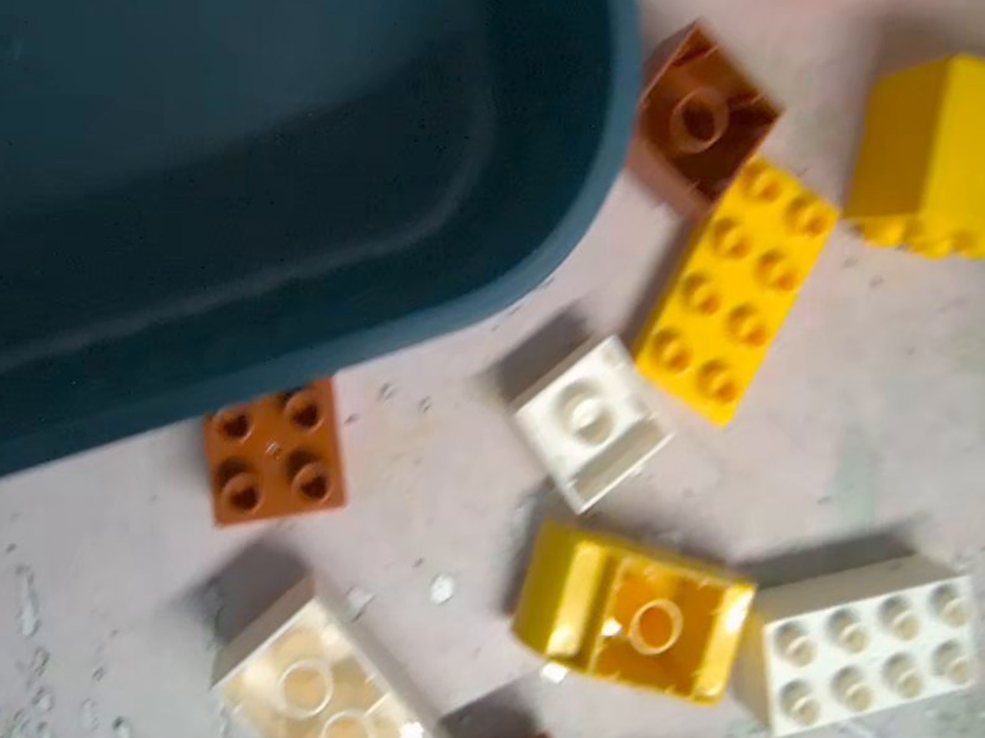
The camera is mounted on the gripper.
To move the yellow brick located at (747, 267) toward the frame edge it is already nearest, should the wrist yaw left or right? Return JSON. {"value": "left"}
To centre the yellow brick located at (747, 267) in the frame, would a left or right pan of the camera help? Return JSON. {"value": "right"}
